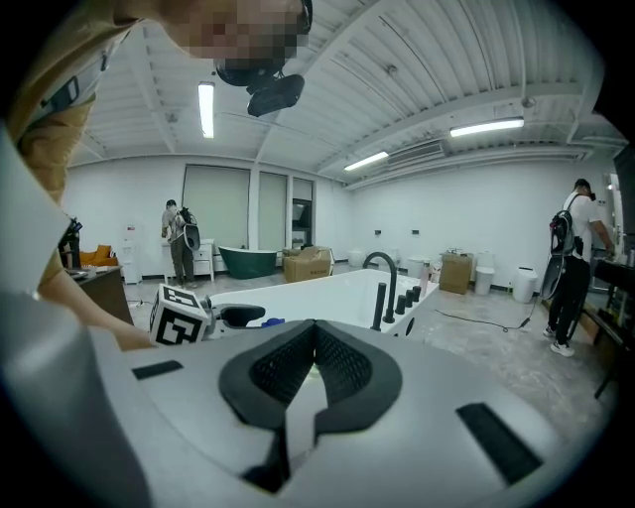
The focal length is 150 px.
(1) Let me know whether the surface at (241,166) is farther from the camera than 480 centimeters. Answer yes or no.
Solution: no
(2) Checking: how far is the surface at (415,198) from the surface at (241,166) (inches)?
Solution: approximately 175.2 inches
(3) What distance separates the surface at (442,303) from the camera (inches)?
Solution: approximately 70.0 inches
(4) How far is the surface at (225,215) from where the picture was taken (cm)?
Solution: approximately 329.6 centimeters
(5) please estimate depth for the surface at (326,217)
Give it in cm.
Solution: approximately 468.6 centimeters
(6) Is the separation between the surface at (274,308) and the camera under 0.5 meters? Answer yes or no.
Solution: no
